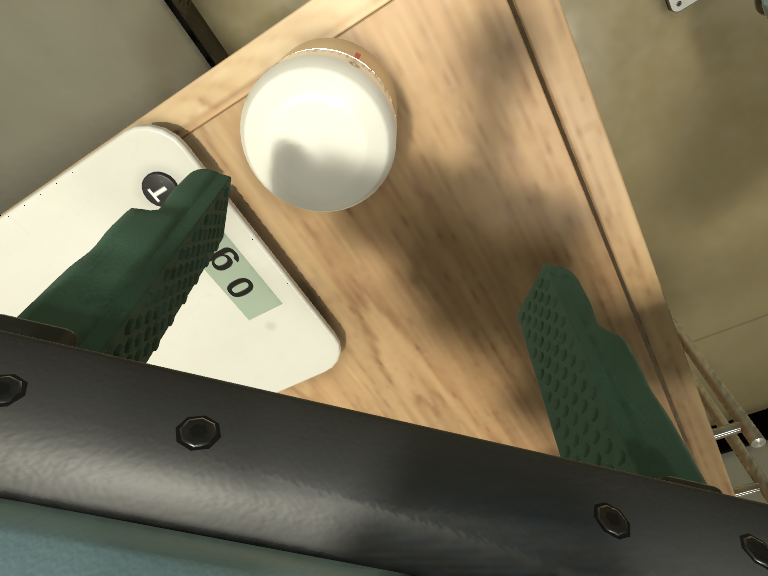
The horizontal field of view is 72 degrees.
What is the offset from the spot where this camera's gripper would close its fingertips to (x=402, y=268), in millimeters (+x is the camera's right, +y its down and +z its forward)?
(10, 0, 147)

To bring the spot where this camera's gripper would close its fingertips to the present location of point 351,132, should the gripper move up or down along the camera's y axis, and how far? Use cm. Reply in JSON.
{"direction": "up", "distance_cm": 4.7}

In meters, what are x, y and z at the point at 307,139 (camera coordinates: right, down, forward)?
(-0.029, -0.056, 0.198)

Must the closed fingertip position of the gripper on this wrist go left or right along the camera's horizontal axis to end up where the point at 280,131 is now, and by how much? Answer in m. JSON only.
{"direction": "left", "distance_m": 0.039}

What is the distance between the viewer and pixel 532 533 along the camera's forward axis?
0.195 feet

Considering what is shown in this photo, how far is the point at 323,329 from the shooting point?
0.993ft

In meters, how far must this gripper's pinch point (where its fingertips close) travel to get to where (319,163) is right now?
0.068

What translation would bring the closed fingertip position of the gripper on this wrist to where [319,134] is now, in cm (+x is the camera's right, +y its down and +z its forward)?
(-2.4, -4.7, 4.5)

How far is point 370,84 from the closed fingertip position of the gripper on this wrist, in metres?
0.078

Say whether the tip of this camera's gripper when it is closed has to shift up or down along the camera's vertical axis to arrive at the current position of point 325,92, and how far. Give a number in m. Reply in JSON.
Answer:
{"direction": "up", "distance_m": 0.060}

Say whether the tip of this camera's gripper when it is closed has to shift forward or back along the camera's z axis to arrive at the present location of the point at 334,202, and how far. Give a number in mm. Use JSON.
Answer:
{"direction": "forward", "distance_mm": 62}

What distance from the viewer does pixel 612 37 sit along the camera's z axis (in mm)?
969

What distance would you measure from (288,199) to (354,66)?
5.8 centimetres

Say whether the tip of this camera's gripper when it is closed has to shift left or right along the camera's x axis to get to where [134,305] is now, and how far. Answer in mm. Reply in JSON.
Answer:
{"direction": "left", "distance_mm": 43}

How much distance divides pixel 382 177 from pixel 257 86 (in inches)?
2.29

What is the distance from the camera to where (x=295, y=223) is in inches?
11.27

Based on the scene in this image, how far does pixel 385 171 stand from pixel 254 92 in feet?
0.189

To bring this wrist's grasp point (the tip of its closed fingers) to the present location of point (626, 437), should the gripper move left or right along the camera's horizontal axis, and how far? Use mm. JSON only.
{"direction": "right", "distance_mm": 46}

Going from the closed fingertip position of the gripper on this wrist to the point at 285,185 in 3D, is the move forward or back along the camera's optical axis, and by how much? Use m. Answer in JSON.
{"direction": "forward", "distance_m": 0.057}

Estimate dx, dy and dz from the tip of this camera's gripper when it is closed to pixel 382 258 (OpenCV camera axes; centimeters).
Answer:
(-0.1, -0.6, 14.4)
